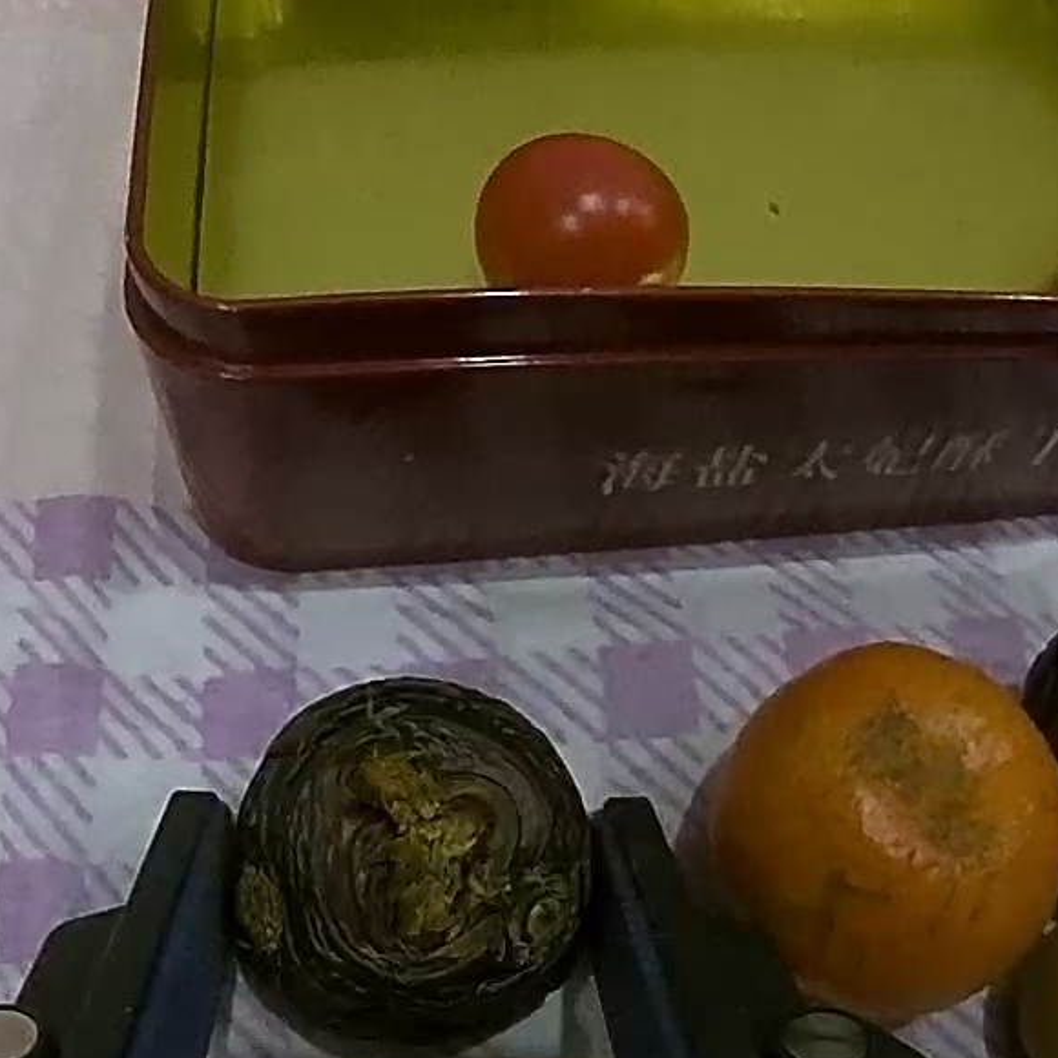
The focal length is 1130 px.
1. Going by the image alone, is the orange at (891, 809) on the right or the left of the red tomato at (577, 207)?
Right
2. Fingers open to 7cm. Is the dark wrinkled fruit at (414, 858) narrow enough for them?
Yes
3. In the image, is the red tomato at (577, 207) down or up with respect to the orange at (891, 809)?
Up
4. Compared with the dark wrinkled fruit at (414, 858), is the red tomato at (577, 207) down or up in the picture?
Up
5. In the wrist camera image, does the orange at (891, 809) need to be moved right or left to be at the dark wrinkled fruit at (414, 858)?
Left
